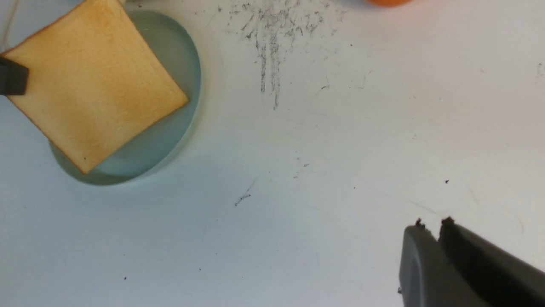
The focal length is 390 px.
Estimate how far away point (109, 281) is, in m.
0.36
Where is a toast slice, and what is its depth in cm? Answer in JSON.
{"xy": [103, 90], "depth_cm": 33.7}
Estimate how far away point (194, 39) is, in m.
0.40
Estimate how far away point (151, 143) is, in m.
0.38
